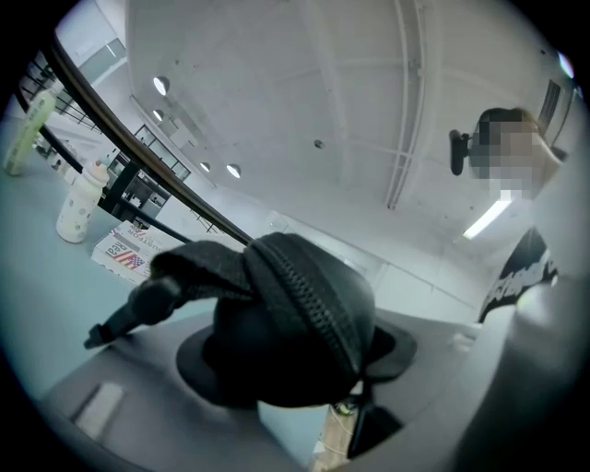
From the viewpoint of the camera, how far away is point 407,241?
263.4cm

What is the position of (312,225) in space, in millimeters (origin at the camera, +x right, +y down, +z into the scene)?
(356, -251, 3534)

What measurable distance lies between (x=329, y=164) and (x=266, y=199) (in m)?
2.221

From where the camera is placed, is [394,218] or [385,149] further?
[394,218]

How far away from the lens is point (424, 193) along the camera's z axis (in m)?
2.200

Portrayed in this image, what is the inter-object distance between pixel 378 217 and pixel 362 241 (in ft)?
2.503

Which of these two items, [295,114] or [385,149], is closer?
[385,149]

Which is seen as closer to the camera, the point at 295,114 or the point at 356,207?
the point at 295,114

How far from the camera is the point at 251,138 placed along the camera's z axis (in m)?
3.657

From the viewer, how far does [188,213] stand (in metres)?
5.342

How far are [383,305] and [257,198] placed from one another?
15.227ft

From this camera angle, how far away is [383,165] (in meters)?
2.423

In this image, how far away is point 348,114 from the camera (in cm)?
194.9

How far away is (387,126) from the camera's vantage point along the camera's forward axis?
173.0 centimetres

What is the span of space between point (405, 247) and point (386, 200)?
1.181 meters

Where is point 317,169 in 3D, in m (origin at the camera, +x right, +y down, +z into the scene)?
(0.524, -1.879, 3.704)

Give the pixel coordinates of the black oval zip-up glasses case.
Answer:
[296, 313]

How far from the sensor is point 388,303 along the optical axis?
2358 mm
